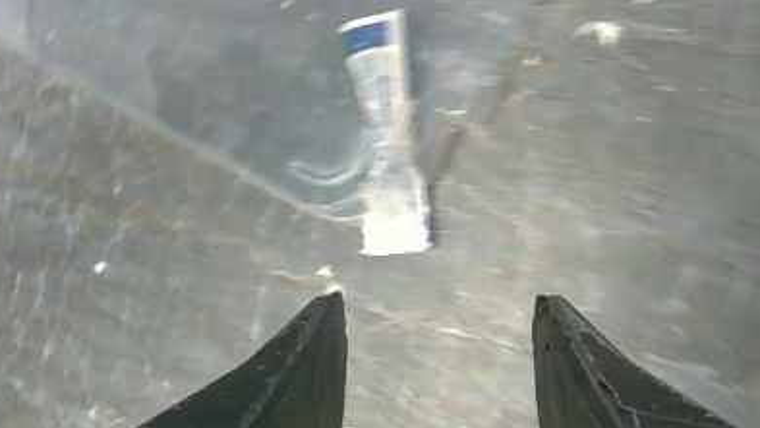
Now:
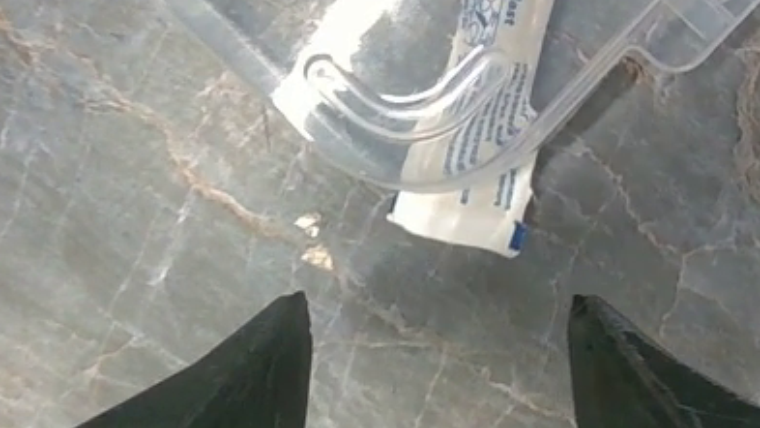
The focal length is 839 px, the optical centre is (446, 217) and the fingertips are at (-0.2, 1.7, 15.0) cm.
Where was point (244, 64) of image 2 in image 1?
[279, 198]
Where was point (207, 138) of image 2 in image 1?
[269, 243]
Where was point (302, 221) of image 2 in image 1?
[322, 271]
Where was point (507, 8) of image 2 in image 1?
[384, 118]
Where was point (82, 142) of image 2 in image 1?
[207, 269]
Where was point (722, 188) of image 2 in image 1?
[524, 173]
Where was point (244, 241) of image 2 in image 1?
[295, 293]
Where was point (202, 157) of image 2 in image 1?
[267, 255]
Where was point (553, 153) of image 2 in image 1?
[435, 186]
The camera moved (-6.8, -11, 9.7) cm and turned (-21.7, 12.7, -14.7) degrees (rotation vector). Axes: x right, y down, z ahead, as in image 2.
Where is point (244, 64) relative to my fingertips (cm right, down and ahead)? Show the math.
Match in image 1: (279, 198)
Lens distortion: small
With the camera's turn undone = (279, 198) rotated by (21.7, -12.7, 14.7) degrees = (103, -231)
Shift in y = -231 - 64 = -295 px
Pixels from centre = -231 - 217 = -448 px
Depth = (focal length · move down - pixels from centre · move ahead) / shift = (839 · (-11) - (-448) · 9.7) / (-295) = (-9229 - (-4345.6)) / (-295) = -4883.4 / (-295) = 16.6 cm
Right of the camera = (x - centre x) · depth / focal length = (244 - 446) · 16.6 / 839 = -4.0 cm
Down from the camera = (y - centre y) · depth / focal length = (64 - 217) · 16.6 / 839 = -3.0 cm
From the fingertips = (right, down, depth) - fingertips = (-4.0, -3.0, 16.6) - (-0.2, 1.7, 15.0) = (-3.8, -4.7, 1.6) cm
If I closed now, would that point be between the fingertips? no
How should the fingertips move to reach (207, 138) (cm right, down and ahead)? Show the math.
Match in image 1: (269, 243)
Lens distortion: small
With the camera's turn undone = (269, 243) rotated by (21.7, -12.7, 14.7) degrees = (83, -178)
Shift in y = -178 - 138 = -316 px
Pixels from centre = -178 - 217 = -395 px
Depth = (focal length · move down - pixels from centre · move ahead) / shift = (839 · (-11) - (-395) · 9.7) / (-316) = (-9229 - (-3831.5)) / (-316) = -5397.5 / (-316) = 17.1 cm
Right of the camera = (x - centre x) · depth / focal length = (207 - 446) · 17.1 / 839 = -4.9 cm
Down from the camera = (y - centre y) · depth / focal length = (138 - 217) · 17.1 / 839 = -1.6 cm
From the fingertips = (right, down, depth) - fingertips = (-4.9, -1.6, 17.1) - (-0.2, 1.7, 15.0) = (-4.7, -3.3, 2.1) cm
If I closed now, would that point be between the fingertips? no
